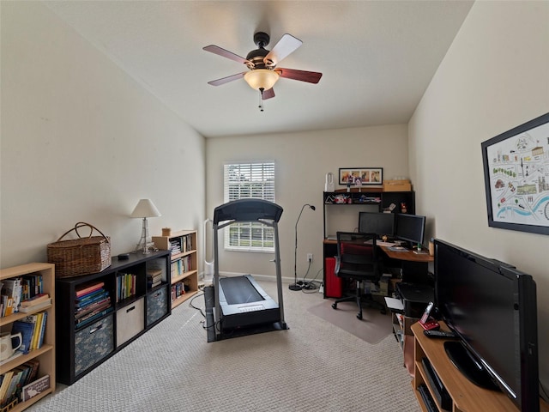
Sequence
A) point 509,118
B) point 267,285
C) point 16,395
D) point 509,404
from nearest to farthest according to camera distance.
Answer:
point 509,404
point 509,118
point 16,395
point 267,285

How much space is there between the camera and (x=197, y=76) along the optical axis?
2.56 metres

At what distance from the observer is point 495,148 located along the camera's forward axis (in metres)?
1.42

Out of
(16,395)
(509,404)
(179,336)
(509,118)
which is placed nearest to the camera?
(509,404)

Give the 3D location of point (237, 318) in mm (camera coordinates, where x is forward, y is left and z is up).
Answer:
(2512, 409, -1227)

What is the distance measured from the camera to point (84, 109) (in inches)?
87.0

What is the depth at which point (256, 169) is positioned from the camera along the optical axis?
4414 millimetres

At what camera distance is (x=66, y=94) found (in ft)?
6.72

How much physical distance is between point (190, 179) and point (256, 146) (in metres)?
1.36

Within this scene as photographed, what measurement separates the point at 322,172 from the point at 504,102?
280 centimetres

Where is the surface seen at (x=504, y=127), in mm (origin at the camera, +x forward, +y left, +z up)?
(1349, -1356, 462)

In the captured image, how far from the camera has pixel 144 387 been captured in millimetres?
1746

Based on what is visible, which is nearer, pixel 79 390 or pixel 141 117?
pixel 79 390

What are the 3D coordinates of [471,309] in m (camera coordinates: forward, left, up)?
(1.29, -1.11, -0.58)

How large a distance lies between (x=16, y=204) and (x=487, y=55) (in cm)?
345

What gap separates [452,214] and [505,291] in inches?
53.8

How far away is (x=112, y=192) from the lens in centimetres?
251

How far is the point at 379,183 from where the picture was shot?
3.87 m

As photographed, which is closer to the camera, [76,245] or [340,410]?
[340,410]

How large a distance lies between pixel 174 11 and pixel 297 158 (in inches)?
110

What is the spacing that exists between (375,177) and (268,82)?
2.62 metres

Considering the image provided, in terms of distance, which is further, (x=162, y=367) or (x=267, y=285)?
(x=267, y=285)

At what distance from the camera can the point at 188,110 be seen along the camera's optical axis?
3430 mm
